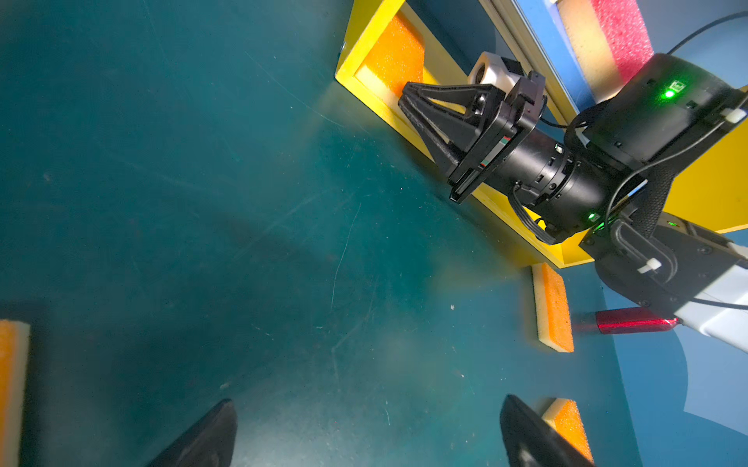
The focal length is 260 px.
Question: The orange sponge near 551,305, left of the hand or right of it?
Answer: Right

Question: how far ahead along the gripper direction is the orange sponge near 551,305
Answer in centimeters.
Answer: 23.9 centimeters

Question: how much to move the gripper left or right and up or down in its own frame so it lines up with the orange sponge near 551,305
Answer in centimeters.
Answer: Right by 26.6 centimeters / down by 14.0 centimeters

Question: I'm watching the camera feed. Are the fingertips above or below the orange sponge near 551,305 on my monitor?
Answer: Below

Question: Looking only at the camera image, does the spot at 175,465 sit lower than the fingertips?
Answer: Yes

